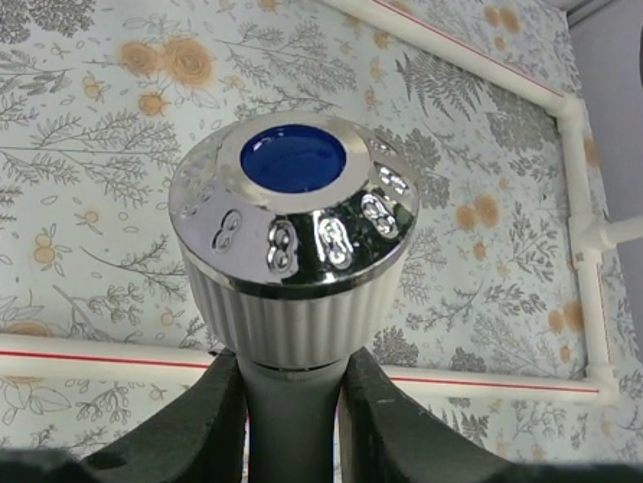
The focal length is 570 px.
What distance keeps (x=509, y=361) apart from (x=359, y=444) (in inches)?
22.18

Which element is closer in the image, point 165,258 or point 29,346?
point 29,346

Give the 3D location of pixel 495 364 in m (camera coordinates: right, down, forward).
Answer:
(0.183, 0.130, 0.593)

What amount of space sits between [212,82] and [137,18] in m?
0.076

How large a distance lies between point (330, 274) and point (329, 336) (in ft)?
0.045

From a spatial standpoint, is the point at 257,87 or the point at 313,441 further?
the point at 257,87

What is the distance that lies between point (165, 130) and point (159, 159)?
1.00 inches

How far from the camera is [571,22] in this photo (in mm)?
905

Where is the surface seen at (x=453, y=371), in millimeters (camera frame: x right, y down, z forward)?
(130, 129, 555)

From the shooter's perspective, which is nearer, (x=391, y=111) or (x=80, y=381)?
(x=80, y=381)

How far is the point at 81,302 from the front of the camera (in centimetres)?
37.4

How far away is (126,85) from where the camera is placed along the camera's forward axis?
436 millimetres

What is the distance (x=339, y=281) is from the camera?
7.5cm

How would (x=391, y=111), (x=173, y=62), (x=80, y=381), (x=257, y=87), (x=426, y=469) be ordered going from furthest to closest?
(x=391, y=111), (x=257, y=87), (x=173, y=62), (x=80, y=381), (x=426, y=469)

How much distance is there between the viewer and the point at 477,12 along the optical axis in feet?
2.456

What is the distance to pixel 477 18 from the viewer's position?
0.745 metres

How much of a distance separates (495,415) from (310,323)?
0.550 metres

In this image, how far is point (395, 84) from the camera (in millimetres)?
617

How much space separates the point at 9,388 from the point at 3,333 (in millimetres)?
34

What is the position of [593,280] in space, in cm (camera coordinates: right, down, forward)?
(33.5, 4.9, 70.3)

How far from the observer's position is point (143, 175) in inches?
16.69

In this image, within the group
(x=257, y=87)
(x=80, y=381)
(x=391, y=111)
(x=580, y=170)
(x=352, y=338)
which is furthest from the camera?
(x=580, y=170)

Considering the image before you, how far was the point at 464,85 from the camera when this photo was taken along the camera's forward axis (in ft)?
2.265
